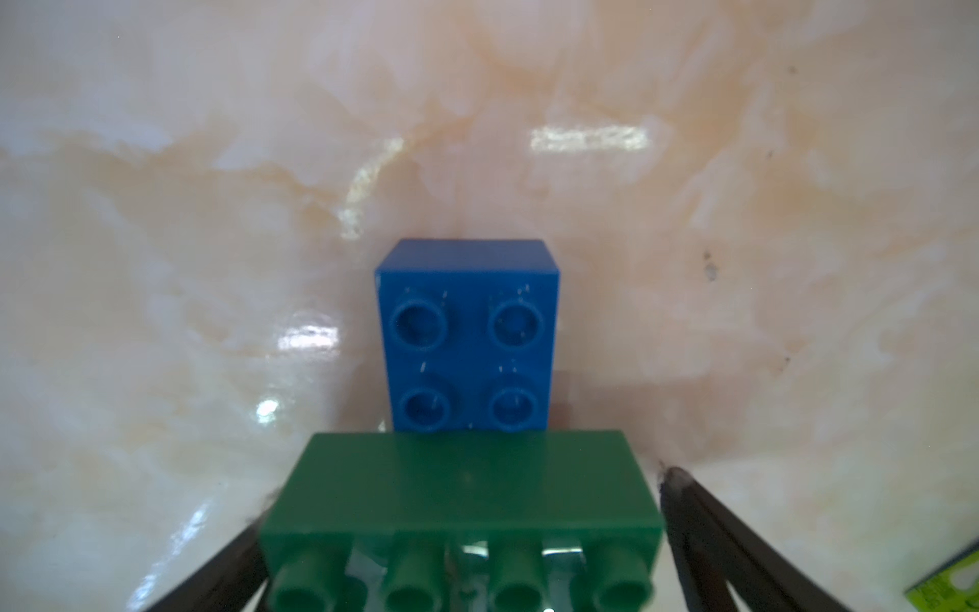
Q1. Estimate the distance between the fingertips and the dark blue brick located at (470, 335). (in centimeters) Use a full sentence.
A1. The separation between the fingertips and the dark blue brick located at (470, 335) measures 5.3 centimeters.

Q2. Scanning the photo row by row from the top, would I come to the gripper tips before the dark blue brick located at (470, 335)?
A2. No.

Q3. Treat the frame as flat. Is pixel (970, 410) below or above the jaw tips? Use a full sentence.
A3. Pixel (970, 410) appears above the jaw tips in the frame.

